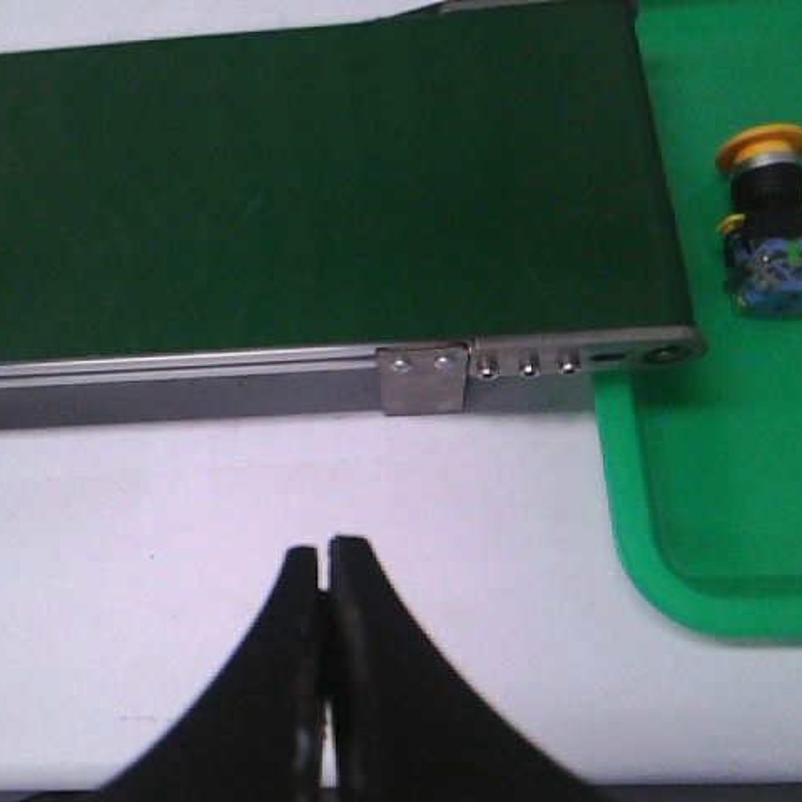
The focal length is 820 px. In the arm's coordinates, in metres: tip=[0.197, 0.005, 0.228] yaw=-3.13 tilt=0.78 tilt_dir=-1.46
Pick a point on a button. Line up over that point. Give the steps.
Button: at (771, 219)
Spot straight below the gripper: (396, 695)
Gap right in the image ≈ 0.161 m
Gap up in the image ≈ 0.177 m
Image right, in the arm's axes = (cos(yaw), sin(yaw)) = (cos(-3.13), sin(-3.13)) = (-1.000, -0.012)
Image up, in the arm's axes = (-sin(yaw), cos(yaw)) = (0.012, -1.000)
Move = gap right · image right + gap up · image up = 0.161 · (-1.000, -0.012) + 0.177 · (0.012, -1.000) = (-0.159, -0.179) m
Goal = tip + move = (0.197, 0.005) + (-0.159, -0.179) = (0.038, -0.174) m
Distance to move = √((-0.159)² + (-0.179)²) = 0.239 m
Lined up before the move (within 0.02 m)? 0.239 ≥ 0.02, so no
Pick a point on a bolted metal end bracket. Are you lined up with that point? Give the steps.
Bolted metal end bracket: at (426, 378)
Spot straight below the gripper: (396, 695)
Gap right in the image ≈ 0.018 m
Gap up in the image ≈ 0.109 m
Image right, in the arm's axes = (cos(yaw), sin(yaw)) = (cos(-3.13), sin(-3.13)) = (-1.000, -0.012)
Image up, in the arm's axes = (-sin(yaw), cos(yaw)) = (0.012, -1.000)
Move = gap right · image right + gap up · image up = 0.018 · (-1.000, -0.012) + 0.109 · (0.012, -1.000) = (-0.017, -0.109) m
Goal = tip + move = (0.197, 0.005) + (-0.017, -0.109) = (0.180, -0.104) m
Distance to move = √((-0.017)² + (-0.109)²) = 0.110 m
Lined up (within 0.02 m)? 0.110 ≥ 0.02, so no
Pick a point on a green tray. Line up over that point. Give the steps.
Green tray: at (729, 503)
Spot straight below the gripper: (396, 695)
Gap right in the image ≈ 0.132 m
Gap up in the image ≈ 0.068 m
Image right, in the arm's axes = (cos(yaw), sin(yaw)) = (cos(-3.13), sin(-3.13)) = (-1.000, -0.012)
Image up, in the arm's axes = (-sin(yaw), cos(yaw)) = (0.012, -1.000)
Move = gap right · image right + gap up · image up = 0.132 · (-1.000, -0.012) + 0.068 · (0.012, -1.000) = (-0.131, -0.070) m
Goal = tip + move = (0.197, 0.005) + (-0.131, -0.070) = (0.066, -0.065) m
Distance to move = √((-0.131)² + (-0.070)²) = 0.149 m
Lined up before the move (within 0.02 m)? 0.149 ≥ 0.02, so no
